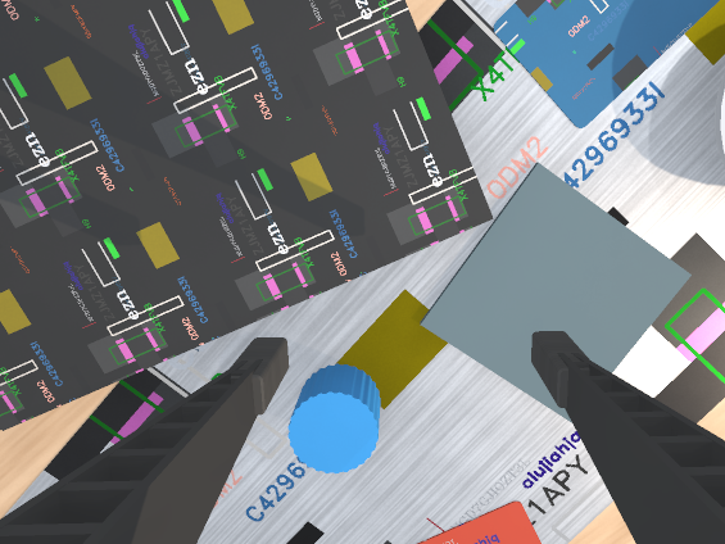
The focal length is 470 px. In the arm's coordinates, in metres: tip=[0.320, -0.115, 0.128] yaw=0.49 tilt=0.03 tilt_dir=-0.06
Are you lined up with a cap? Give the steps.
Cap: pixel (335, 420)
Where the gripper would land: (405, 288)
Error right in the picture ~ -0.028 m
Error up in the picture ~ -0.045 m
Picture right, in the arm's axes = (cos(yaw), sin(yaw)) = (cos(0.49), sin(0.49)) = (0.882, 0.471)
Picture up, in the arm's axes = (-sin(yaw), cos(yaw)) = (-0.471, 0.882)
Move = error right * picture right + error up * picture up = -0.028 * (0.882, 0.471) + (-0.045) * (-0.471, 0.882) = (-0.004, -0.053) m
Target = tip + move = (0.320, -0.115) + (-0.004, -0.053) = (0.316, -0.168) m
Length of the move = sqrt((-0.004)**2 + (-0.053)**2) = 0.053 m
Lined up (within 0.02 m)? 0.053 >= 0.02, so no
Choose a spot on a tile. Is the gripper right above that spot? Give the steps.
Tile: pixel (553, 285)
Where the gripper would land: (405, 288)
Error right in the picture ~ 0.063 m
Error up in the picture ~ 0.001 m
Picture right, in the arm's axes = (cos(yaw), sin(yaw)) = (cos(0.49), sin(0.49)) = (0.882, 0.471)
Picture up, in the arm's axes = (-sin(yaw), cos(yaw)) = (-0.471, 0.882)
Move = error right * picture right + error up * picture up = 0.063 * (0.882, 0.471) + 0.001 * (-0.471, 0.882) = (0.055, 0.031) m
Target = tip + move = (0.320, -0.115) + (0.055, 0.031) = (0.375, -0.084) m
Length of the move = sqrt(0.055**2 + 0.031**2) = 0.063 m
Lined up (within 0.02 m)? 0.063 >= 0.02, so no
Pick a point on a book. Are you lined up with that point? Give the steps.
Book: pixel (204, 144)
Where the gripper would land: (405, 288)
Error right in the picture ~ -0.069 m
Error up in the picture ~ 0.062 m
Picture right, in the arm's axes = (cos(yaw), sin(yaw)) = (cos(0.49), sin(0.49)) = (0.882, 0.471)
Picture up, in the arm's axes = (-sin(yaw), cos(yaw)) = (-0.471, 0.882)
Move = error right * picture right + error up * picture up = -0.069 * (0.882, 0.471) + 0.062 * (-0.471, 0.882) = (-0.090, 0.022) m
Target = tip + move = (0.320, -0.115) + (-0.090, 0.022) = (0.230, -0.093) m
Length of the move = sqrt((-0.090)**2 + 0.022**2) = 0.093 m
Lined up (within 0.02 m)? 0.093 >= 0.02, so no
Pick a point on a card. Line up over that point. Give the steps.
Card: pixel (615, 9)
Where the gripper would land: (405, 288)
Error right in the picture ~ 0.084 m
Error up in the picture ~ 0.108 m
Picture right, in the arm's axes = (cos(yaw), sin(yaw)) = (cos(0.49), sin(0.49)) = (0.882, 0.471)
Picture up, in the arm's axes = (-sin(yaw), cos(yaw)) = (-0.471, 0.882)
Move = error right * picture right + error up * picture up = 0.084 * (0.882, 0.471) + 0.108 * (-0.471, 0.882) = (0.023, 0.135) m
Target = tip + move = (0.320, -0.115) + (0.023, 0.135) = (0.343, 0.020) m
Length of the move = sqrt(0.023**2 + 0.135**2) = 0.137 m
Lined up to begin with (within 0.02 m)? 0.137 >= 0.02, so no
